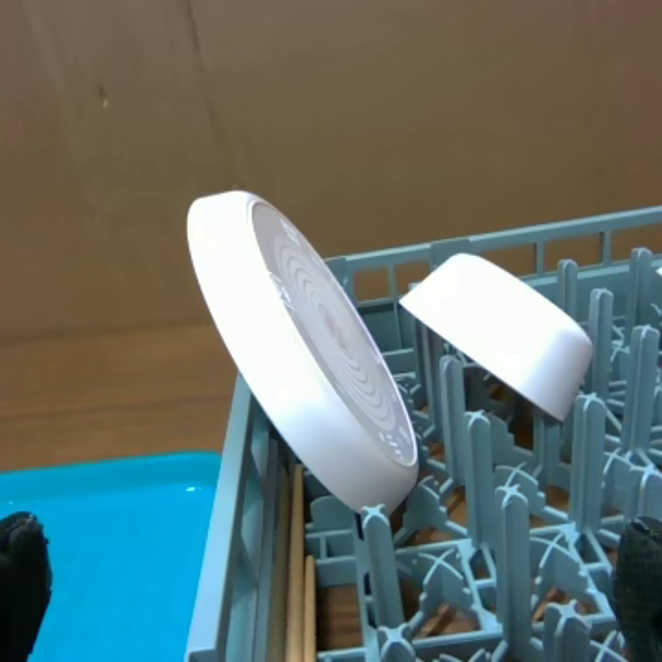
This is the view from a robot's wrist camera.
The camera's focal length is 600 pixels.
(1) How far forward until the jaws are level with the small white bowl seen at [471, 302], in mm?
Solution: 221 mm more.
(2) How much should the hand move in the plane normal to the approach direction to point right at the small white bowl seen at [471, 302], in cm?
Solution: The gripper should go 7.3 cm to the right and 4.7 cm down.
